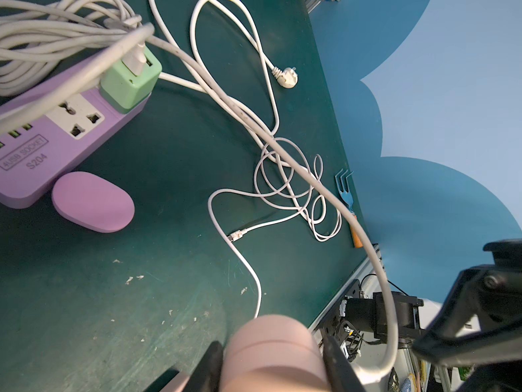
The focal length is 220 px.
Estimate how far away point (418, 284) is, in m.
0.667
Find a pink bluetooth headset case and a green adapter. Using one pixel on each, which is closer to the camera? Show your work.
Pink bluetooth headset case: at (273, 353), depth ≈ 7.5 cm
Green adapter: at (130, 81), depth ≈ 18.2 cm
Comparison: 7.5 < 18.2
Closer: pink bluetooth headset case
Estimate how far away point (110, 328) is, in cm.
20.3
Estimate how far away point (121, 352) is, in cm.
20.7
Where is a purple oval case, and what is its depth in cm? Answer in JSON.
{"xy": [93, 202], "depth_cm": 19.0}
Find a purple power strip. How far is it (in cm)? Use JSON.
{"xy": [34, 145], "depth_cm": 16.5}
